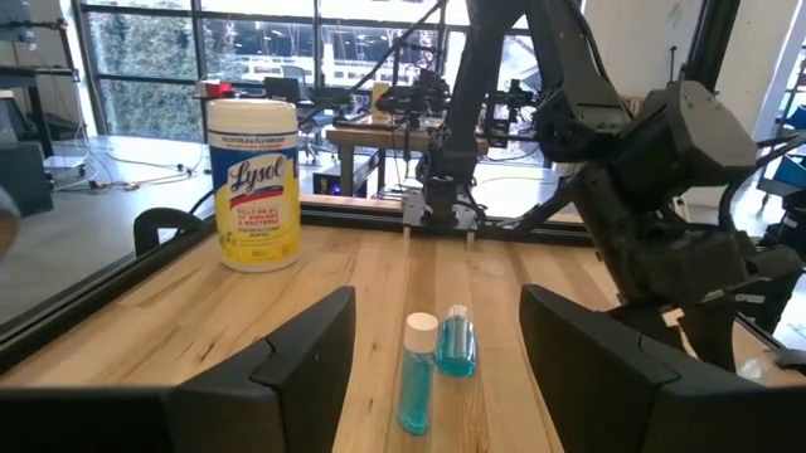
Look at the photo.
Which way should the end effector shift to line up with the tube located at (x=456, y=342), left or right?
Right.
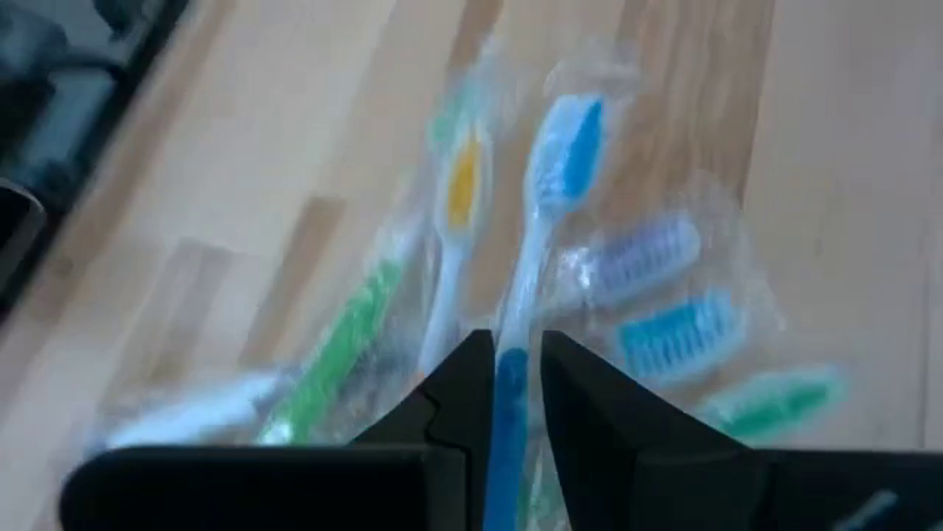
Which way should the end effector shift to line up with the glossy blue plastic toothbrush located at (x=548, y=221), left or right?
Right.
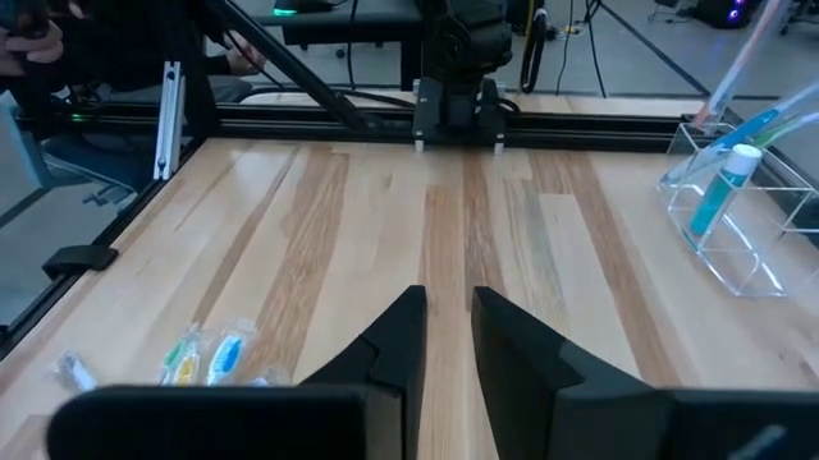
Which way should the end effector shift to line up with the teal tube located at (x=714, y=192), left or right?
Right.
